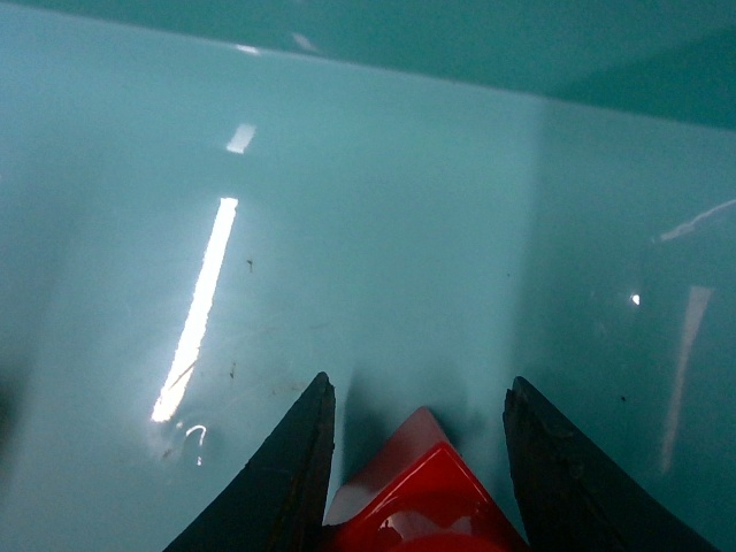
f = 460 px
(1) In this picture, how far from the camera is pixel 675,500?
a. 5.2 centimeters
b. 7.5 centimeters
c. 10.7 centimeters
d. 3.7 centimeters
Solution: c. 10.7 centimeters
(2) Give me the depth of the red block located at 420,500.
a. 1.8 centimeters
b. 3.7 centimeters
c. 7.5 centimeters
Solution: c. 7.5 centimeters
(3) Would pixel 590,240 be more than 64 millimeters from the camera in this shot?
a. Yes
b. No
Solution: a. Yes
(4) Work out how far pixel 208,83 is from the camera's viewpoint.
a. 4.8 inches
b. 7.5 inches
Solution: a. 4.8 inches
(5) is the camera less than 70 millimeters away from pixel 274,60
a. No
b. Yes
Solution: a. No
